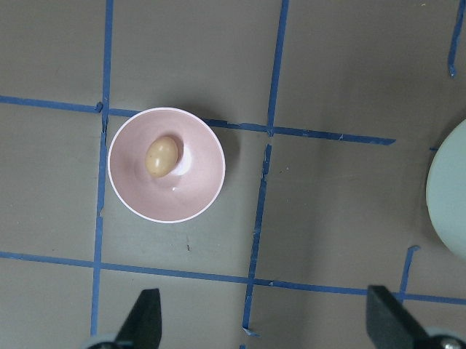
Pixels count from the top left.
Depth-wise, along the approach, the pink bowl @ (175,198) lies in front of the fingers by 329 millimeters.
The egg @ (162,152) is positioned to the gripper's left.
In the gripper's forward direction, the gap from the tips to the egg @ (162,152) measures 314 millimeters.
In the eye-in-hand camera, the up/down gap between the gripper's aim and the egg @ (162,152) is 57 millimeters up.
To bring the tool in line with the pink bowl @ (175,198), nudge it left.
